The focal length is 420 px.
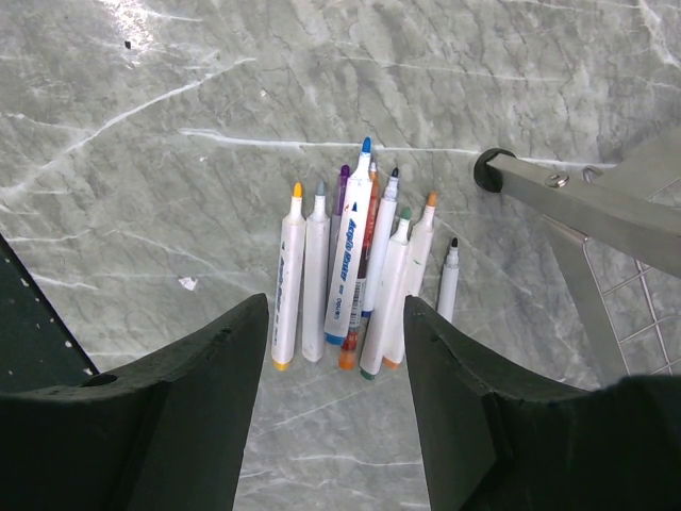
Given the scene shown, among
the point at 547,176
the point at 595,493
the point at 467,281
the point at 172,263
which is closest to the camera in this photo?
the point at 595,493

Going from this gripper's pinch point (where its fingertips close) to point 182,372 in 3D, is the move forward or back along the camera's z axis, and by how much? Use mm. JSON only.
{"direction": "back", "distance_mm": 68}

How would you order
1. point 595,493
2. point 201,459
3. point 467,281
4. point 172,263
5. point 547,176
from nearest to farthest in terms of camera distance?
point 595,493, point 201,459, point 547,176, point 172,263, point 467,281

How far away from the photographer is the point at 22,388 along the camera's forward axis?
23.8 cm

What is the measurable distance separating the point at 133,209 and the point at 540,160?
8.63 inches

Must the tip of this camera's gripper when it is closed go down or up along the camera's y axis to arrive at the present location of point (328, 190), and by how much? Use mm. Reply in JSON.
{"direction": "up", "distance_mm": 52}

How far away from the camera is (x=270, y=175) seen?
215mm

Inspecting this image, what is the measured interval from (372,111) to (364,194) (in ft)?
0.140

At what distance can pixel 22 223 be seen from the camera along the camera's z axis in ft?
0.675

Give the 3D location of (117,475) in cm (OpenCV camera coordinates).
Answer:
(-3.4, 3.2, 6.0)

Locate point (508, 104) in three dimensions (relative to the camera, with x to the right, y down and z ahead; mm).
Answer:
(84, -78, 218)

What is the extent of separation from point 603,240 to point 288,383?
196mm

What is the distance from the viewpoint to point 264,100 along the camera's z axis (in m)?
0.201

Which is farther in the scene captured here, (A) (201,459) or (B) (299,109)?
(B) (299,109)

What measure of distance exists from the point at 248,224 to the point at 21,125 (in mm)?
111

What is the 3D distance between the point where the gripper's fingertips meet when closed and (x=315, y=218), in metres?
0.080

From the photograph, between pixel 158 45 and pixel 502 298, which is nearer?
pixel 158 45

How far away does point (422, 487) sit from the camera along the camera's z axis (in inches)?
12.75

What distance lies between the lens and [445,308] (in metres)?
0.254

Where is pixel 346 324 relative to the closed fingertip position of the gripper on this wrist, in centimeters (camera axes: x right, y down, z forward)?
(0.4, 2.0, 8.0)

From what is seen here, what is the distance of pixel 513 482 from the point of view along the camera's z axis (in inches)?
2.23

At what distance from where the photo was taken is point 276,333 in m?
0.243

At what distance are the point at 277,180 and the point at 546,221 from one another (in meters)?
0.132

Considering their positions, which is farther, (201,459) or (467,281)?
(467,281)

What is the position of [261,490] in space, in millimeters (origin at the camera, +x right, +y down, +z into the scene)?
(-63, 171, 300)

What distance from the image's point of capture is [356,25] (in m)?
0.194

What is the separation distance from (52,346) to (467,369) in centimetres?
24.3
